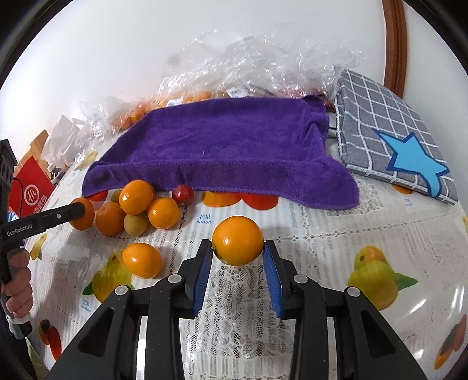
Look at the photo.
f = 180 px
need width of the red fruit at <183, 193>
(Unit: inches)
Approximately 0.9 inches.
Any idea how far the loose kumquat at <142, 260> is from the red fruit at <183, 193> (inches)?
Approximately 3.1 inches.
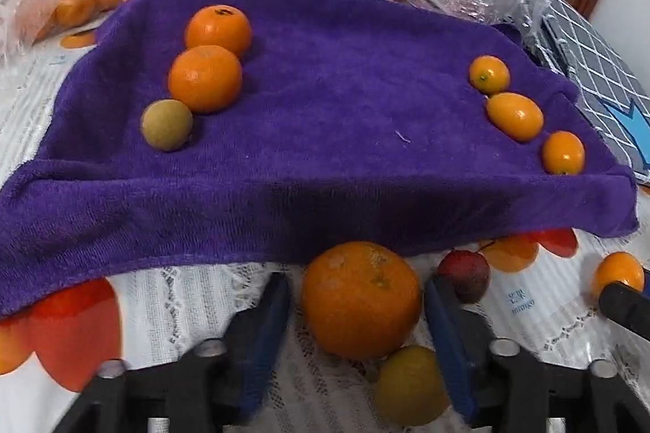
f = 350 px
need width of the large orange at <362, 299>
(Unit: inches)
Approximately 1.5 inches.
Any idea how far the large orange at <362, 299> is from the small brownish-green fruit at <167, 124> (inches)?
Approximately 4.5 inches.
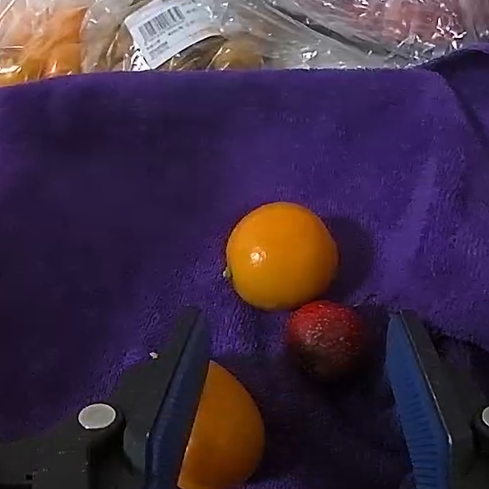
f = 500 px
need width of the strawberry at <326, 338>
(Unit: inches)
Approximately 0.9 inches.
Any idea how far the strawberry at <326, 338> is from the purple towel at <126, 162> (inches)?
Approximately 5.2 inches.
